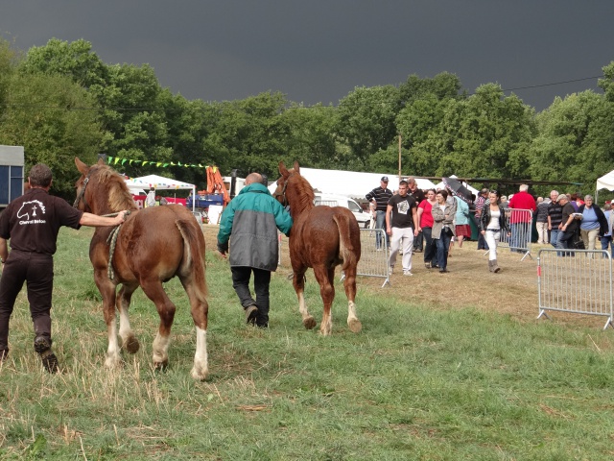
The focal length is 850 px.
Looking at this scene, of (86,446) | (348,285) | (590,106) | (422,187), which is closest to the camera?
(86,446)

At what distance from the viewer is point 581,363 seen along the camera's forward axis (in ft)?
29.0

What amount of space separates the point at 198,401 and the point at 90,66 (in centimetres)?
7205

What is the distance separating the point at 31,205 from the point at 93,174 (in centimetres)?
131

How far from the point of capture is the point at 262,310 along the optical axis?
36.7 feet

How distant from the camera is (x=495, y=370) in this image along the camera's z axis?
27.9ft

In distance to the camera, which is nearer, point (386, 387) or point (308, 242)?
point (386, 387)

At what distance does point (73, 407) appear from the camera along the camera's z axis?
6406 mm

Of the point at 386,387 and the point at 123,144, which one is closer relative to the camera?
the point at 386,387

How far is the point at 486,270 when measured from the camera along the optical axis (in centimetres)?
2056

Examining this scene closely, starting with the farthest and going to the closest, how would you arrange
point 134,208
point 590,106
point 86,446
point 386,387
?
1. point 590,106
2. point 134,208
3. point 386,387
4. point 86,446

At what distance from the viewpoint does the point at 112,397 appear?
6.62 meters

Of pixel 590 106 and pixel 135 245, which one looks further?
pixel 590 106

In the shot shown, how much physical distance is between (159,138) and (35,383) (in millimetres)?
74067

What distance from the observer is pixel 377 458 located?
17.5ft

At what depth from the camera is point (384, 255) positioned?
18125 millimetres

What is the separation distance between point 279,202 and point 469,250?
15879mm

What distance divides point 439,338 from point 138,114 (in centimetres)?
6961

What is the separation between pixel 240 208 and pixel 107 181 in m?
2.52

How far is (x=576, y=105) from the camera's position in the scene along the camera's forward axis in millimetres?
70875

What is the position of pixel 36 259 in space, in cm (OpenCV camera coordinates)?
(-253, 27, 795)

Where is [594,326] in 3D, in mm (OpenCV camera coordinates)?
(4422, 1469, 13070)

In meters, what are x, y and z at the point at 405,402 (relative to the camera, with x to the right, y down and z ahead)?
(0.79, 1.39, 6.83)
